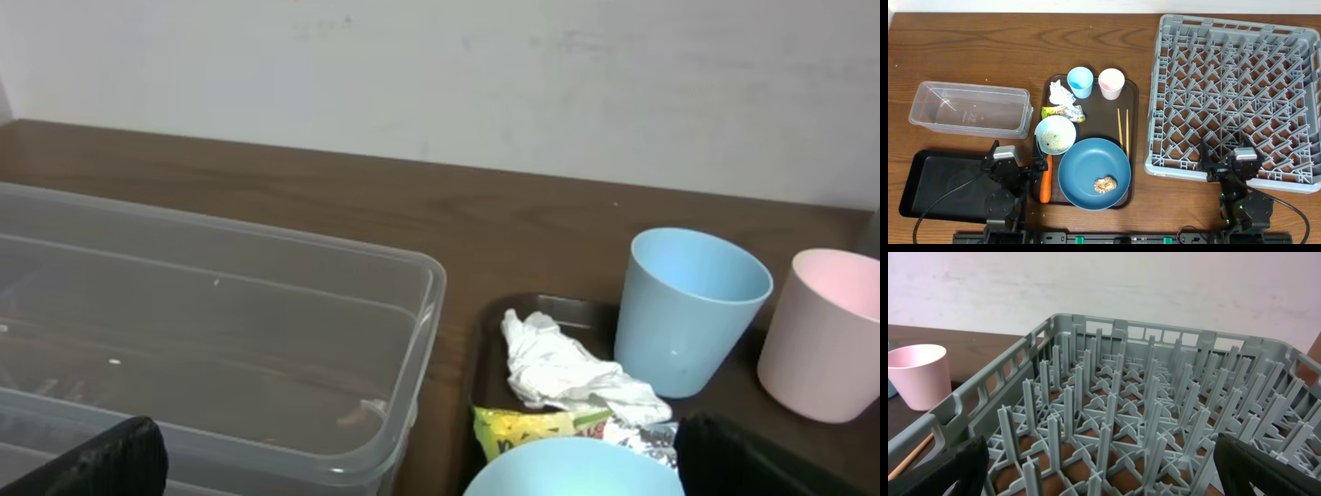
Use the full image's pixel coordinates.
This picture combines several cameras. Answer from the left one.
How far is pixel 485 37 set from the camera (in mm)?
545

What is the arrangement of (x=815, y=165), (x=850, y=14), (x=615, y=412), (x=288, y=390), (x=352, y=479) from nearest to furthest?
1. (x=352, y=479)
2. (x=615, y=412)
3. (x=288, y=390)
4. (x=850, y=14)
5. (x=815, y=165)

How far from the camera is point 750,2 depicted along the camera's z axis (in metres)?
0.509

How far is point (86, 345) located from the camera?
0.329 m

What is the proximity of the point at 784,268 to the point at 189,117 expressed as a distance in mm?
629

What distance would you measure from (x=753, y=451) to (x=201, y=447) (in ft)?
0.518

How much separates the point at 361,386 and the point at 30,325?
22.0 cm

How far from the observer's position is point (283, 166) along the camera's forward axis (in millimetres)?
579

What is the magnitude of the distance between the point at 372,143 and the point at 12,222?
371 mm

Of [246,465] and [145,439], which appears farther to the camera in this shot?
[246,465]

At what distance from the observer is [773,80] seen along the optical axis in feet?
1.778

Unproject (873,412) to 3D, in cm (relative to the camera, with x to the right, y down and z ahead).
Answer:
(26.9, 10.2, 34.1)

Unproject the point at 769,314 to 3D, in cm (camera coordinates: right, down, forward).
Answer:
(25.5, 5.1, 42.6)

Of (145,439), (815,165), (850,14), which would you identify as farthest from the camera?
(815,165)

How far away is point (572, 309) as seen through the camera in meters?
0.389

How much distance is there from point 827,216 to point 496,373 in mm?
461

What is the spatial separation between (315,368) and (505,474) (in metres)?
0.140

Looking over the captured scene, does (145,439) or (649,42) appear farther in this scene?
(649,42)

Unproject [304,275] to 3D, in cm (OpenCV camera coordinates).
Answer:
(-7.0, 1.4, 28.1)

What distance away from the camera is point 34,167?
52.8cm

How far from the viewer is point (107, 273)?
0.304 meters

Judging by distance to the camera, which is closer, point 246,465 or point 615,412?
point 246,465

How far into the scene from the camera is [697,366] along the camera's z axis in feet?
1.018
